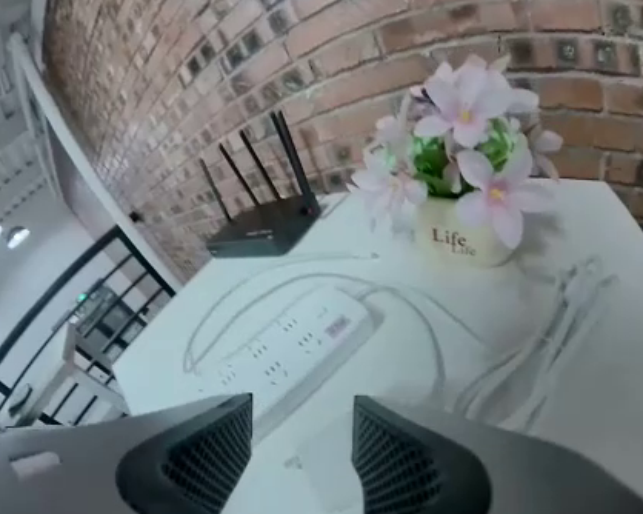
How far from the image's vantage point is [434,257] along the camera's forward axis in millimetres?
265

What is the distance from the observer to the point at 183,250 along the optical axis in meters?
1.351

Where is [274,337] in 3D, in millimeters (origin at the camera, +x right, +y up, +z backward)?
(-49, -83, -227)

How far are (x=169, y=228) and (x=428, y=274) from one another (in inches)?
56.66

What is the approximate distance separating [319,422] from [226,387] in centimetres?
10.0

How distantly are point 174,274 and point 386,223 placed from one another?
163.0cm

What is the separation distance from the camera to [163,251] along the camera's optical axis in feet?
5.230

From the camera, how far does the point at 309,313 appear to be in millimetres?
237

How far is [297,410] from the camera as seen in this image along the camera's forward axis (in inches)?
7.05

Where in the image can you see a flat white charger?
(325, 470)

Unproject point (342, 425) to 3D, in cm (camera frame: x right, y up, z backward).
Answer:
(1.8, -13.4, -15.7)

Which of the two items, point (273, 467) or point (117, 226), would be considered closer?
point (273, 467)

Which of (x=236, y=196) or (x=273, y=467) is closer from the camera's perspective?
(x=273, y=467)

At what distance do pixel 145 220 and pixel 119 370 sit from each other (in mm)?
1437

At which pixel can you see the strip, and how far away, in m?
(286, 336), 0.223 m

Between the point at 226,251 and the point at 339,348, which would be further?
the point at 226,251

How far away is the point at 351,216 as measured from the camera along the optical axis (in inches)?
17.46

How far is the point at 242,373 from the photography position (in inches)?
8.11

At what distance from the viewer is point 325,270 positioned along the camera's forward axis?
1.104ft
